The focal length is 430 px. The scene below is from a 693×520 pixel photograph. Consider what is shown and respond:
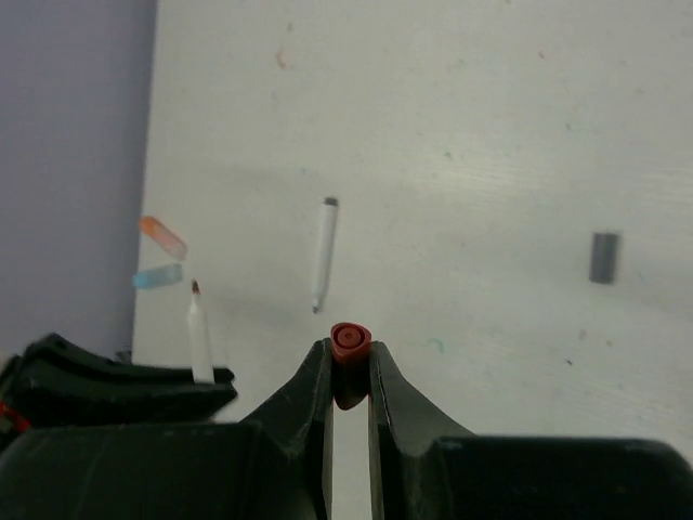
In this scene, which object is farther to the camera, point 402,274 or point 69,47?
point 69,47

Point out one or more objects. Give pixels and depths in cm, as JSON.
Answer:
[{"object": "small dark red pen cap", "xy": [349, 345], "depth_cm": 13.5}]

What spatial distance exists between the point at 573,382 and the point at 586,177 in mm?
132

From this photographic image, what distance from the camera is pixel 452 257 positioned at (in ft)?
1.07

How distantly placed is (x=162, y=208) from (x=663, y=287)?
23.61 inches

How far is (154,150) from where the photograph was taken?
2.066 ft

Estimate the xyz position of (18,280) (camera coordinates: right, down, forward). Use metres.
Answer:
(-0.474, 0.019, 0.593)

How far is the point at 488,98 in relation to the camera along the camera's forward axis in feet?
1.00

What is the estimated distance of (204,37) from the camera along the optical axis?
538 mm

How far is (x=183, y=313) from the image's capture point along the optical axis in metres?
0.59

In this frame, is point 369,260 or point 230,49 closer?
point 369,260

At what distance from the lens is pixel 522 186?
0.29m

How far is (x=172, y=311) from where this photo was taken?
60.7 cm

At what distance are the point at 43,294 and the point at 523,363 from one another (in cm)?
66.2

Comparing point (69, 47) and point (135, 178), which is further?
point (135, 178)

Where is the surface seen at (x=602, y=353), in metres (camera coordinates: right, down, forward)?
(0.154, 0.054, 0.262)

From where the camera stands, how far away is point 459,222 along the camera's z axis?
321 mm

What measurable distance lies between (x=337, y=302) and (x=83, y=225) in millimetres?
471
